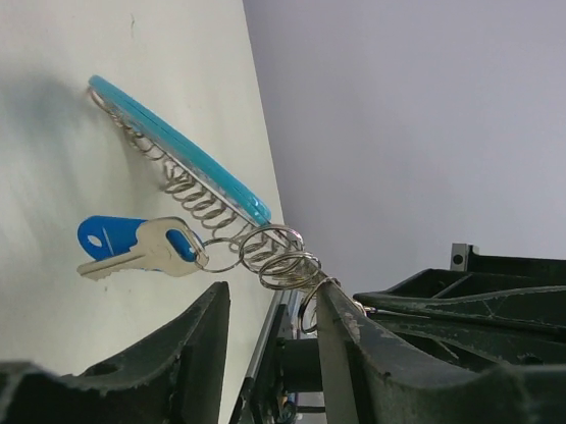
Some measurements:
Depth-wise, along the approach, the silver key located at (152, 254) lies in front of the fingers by 1.6 cm.
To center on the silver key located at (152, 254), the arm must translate left.
